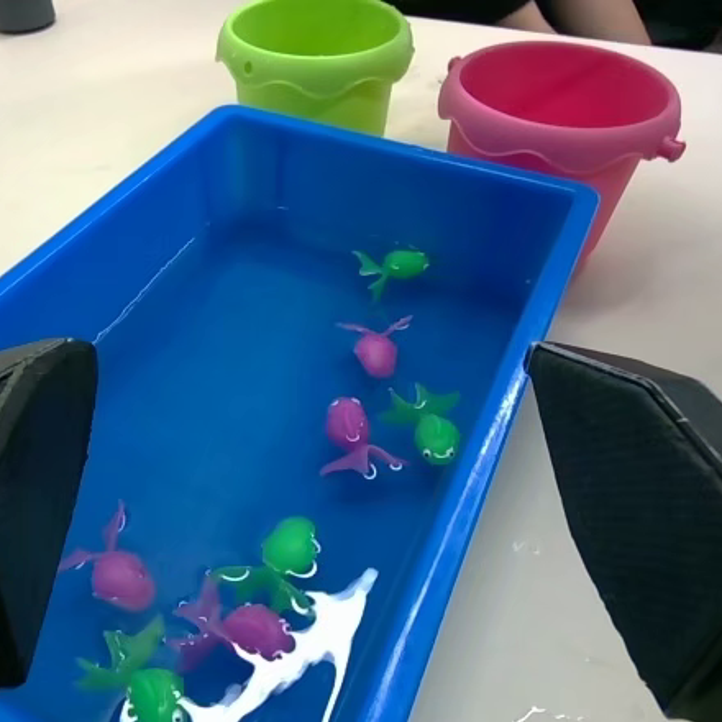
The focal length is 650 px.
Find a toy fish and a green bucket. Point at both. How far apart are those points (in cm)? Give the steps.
Toy fish: at (376, 351), depth ≈ 28.0 cm
Green bucket: at (325, 61), depth ≈ 36.0 cm
Gap in the image plane ≈ 16.7 cm
Depth gap = 36.0 - 28.0 = 8.0 cm
Straight-line distance = √(gap in the image plane² + depth gap²) = √(16.7² + 8.0²) = 18.5 cm
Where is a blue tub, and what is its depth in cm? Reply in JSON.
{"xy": [207, 274], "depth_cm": 35.1}
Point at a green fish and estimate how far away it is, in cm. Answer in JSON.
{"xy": [404, 263], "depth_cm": 32.7}
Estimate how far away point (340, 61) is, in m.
0.360
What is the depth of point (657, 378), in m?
0.073
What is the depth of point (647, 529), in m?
0.071
